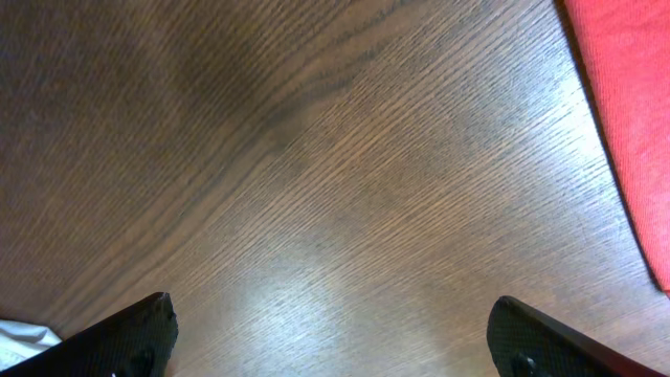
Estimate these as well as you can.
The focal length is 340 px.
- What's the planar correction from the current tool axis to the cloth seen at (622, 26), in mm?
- right 107 millimeters and up 73 millimeters
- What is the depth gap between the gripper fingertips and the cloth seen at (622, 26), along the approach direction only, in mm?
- 66 millimeters
